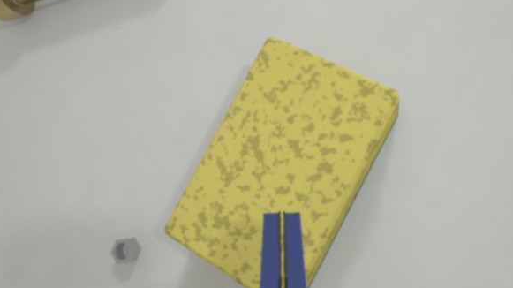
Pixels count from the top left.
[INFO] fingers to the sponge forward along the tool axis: 4.2 cm.
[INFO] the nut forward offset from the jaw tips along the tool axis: 6.5 cm.
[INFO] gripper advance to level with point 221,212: 3.6 cm.
